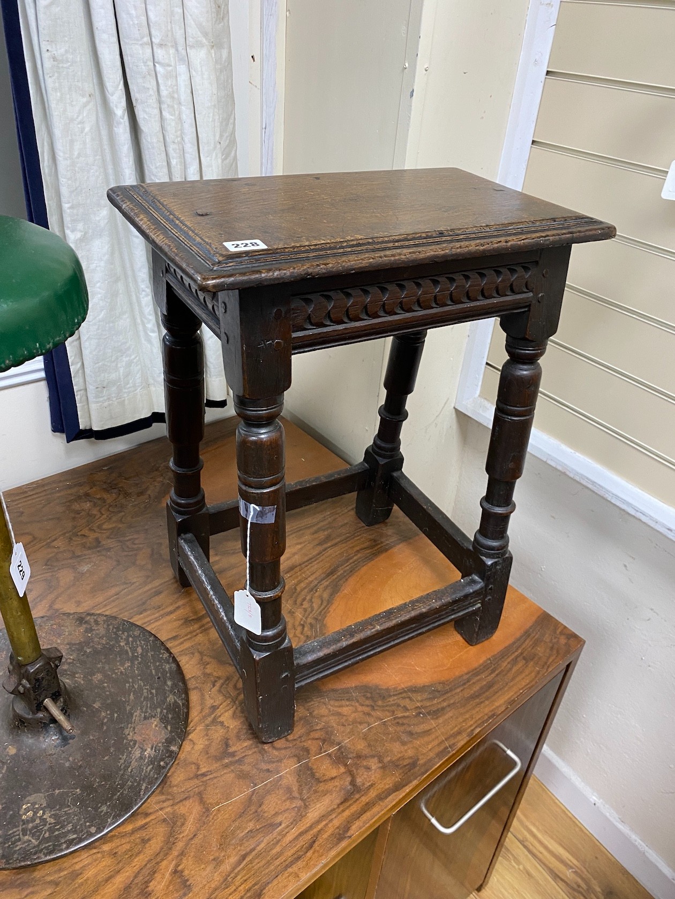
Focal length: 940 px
(1) narrower than 3.9 centimetres, the stool foot at pixel column 269, row 690? Write 1 for yes and 0 for no.
Solution: 0
(2) What is the longest measurement of the stool foot at pixel column 269, row 690, in cm?
Solution: 12.1 centimetres
